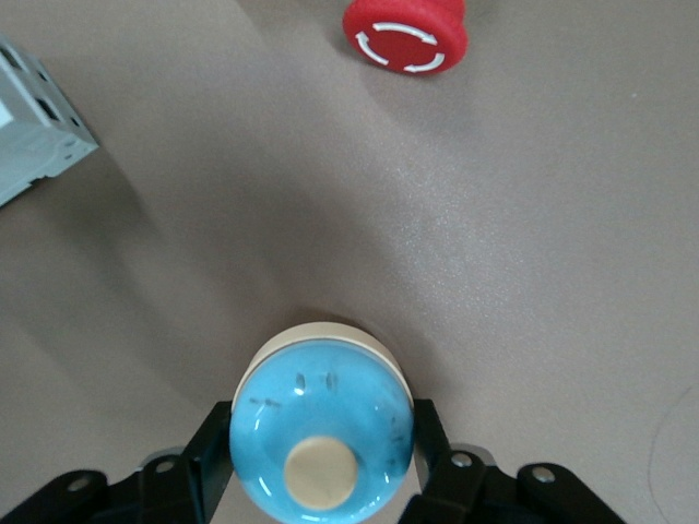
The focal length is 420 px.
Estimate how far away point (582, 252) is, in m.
0.157
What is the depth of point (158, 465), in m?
0.111
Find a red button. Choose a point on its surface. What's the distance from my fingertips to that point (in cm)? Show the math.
Where the fingertips would meet: at (324, 417), depth ≈ 16.4 cm
Red button: at (406, 36), depth ≈ 12.6 cm
Ahead = object depth - fingertip depth = 12.6 - 16.4 = -3.8 cm
Right of the fingertips ≈ 2.7 cm
Down from the fingertips ≈ -12.8 cm
Distance = √(ahead² + right² + down²) = √((-3.8)² + 2.7² + (-12.8)²) = 13.6 cm
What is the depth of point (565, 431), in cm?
16.6
